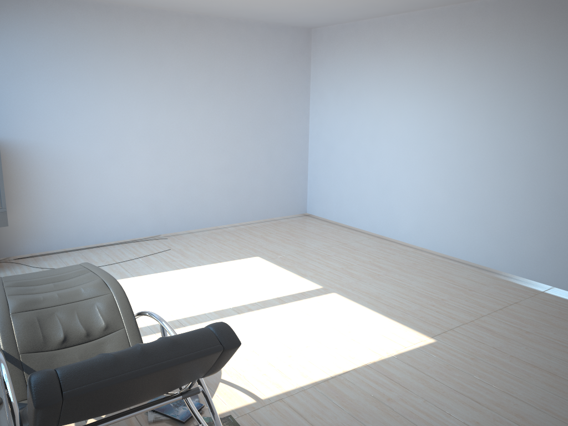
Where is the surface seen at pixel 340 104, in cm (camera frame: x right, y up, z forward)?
(83, 159, 722)

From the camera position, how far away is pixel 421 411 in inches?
118

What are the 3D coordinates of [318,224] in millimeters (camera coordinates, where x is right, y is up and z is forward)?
(527, -176, 7597)

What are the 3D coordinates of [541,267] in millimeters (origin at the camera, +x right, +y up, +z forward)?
(2660, -565, 5089)

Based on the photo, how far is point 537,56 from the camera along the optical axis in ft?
16.0

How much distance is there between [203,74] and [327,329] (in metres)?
4.10

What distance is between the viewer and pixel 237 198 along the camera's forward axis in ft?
24.0

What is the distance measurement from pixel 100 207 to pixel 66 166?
0.64 meters

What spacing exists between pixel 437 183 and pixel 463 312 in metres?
2.01

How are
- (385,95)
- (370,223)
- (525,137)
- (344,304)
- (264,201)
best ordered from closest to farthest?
(344,304) < (525,137) < (385,95) < (370,223) < (264,201)

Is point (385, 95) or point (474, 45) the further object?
point (385, 95)

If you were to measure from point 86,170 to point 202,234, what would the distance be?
176 centimetres

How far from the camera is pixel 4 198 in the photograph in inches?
203

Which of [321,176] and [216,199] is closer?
[216,199]

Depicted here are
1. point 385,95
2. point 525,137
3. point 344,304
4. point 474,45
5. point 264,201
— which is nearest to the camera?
point 344,304

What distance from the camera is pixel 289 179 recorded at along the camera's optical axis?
783 centimetres

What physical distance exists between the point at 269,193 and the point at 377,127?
1.97 metres

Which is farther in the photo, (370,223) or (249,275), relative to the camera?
(370,223)

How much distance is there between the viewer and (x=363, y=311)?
4.44 metres

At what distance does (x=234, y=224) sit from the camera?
7379 millimetres

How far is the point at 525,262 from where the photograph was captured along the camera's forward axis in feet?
17.1

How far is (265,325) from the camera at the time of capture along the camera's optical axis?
13.5 ft

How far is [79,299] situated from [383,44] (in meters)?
5.11
